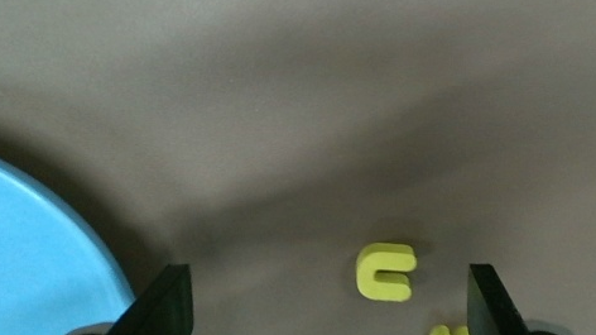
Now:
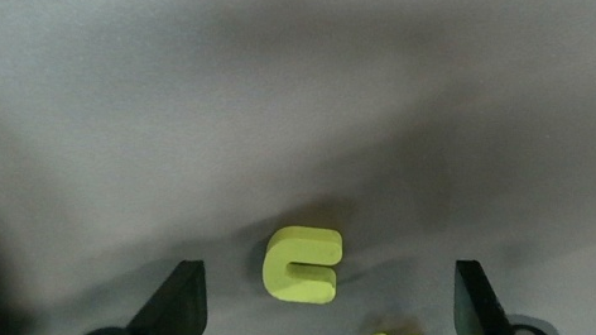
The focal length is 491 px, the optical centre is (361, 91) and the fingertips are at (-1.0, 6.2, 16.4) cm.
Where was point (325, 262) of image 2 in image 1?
[403, 269]
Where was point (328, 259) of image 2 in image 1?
[406, 267]
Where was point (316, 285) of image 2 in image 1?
[396, 287]
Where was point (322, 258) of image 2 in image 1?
[401, 266]
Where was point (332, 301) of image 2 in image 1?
[409, 299]
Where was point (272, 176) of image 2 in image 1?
[353, 201]
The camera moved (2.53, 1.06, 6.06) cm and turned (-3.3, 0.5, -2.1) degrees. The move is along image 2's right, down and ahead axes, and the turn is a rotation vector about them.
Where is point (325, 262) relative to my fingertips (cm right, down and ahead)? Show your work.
Match in image 1: (403, 269)
Lens distortion: small
Without the rotation = (403, 269) rotated by (3.3, -0.5, 2.1) degrees = (392, 239)
Shift in x = 392 - 325 = 67 px
Pixels from centre = 392 - 361 = 31 px
Depth = (focal length * move right - pixels from centre * move ahead) / shift = (491 * 2.53 - 31 * 6.06) / 67 = (1242.23 - 187.86) / 67 = 1054.37 / 67 = 15.7 cm
Right of the camera = (x - centre x) * depth / focal length = (325 - 361) * 15.7 / 491 = -1.2 cm
Down from the camera = (y - centre y) * depth / focal length = (262 - 91) * 15.7 / 491 = 5.5 cm
From the fingertips = (right, down, depth) - fingertips = (-1.2, 5.5, 15.7) - (-1.0, 6.2, 16.4) = (-0.2, -0.7, -0.7) cm
Would the fingertips close on that exact spot? yes
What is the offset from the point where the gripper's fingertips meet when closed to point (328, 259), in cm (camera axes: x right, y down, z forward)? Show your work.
Match in image 1: (406, 267)
Lens distortion: small
Without the rotation = (406, 267) rotated by (3.3, -0.5, 2.1) degrees = (395, 237)
Shift in x = 395 - 328 = 67 px
Pixels from centre = 395 - 361 = 34 px
Depth = (focal length * move right - pixels from centre * move ahead) / shift = (491 * 2.53 - 34 * 6.06) / 67 = (1242.23 - 206.04) / 67 = 1036.19 / 67 = 15.5 cm
Right of the camera = (x - centre x) * depth / focal length = (328 - 361) * 15.5 / 491 = -1.0 cm
Down from the camera = (y - centre y) * depth / focal length = (259 - 91) * 15.5 / 491 = 5.3 cm
From the fingertips = (right, down, depth) - fingertips = (-1.0, 5.3, 15.5) - (-1.0, 6.2, 16.4) = (0.0, -0.9, -0.9) cm
Would the fingertips close on that exact spot? maybe
